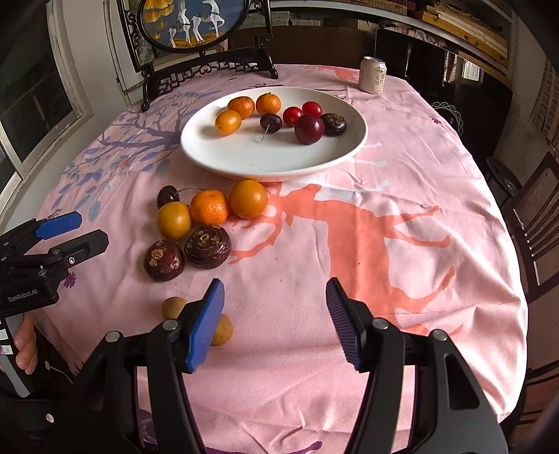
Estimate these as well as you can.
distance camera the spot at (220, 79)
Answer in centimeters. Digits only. 50.6
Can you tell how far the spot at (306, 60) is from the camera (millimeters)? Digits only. 918
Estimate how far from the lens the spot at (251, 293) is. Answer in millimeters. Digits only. 168
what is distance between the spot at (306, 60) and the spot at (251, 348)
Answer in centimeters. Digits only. 129.6
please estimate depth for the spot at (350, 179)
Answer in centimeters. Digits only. 23.4
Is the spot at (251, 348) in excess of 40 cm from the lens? no
